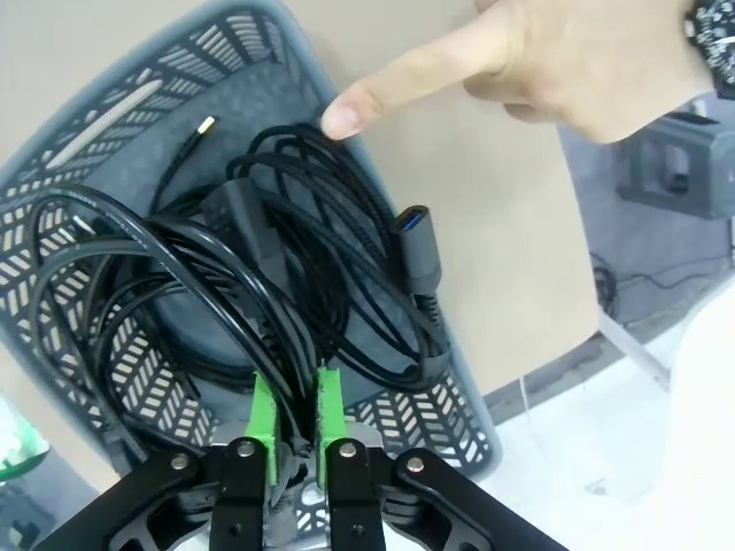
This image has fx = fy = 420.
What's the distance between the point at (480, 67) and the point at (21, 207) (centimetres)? 26.7 cm.
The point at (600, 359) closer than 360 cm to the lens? Yep.
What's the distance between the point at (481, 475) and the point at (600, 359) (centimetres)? 149.2 cm.
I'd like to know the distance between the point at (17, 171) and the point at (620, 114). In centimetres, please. 27.2 cm.
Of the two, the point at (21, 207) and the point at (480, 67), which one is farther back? The point at (21, 207).
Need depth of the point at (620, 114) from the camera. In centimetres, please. 13.9 cm.
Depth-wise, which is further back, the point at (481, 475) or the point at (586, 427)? The point at (586, 427).
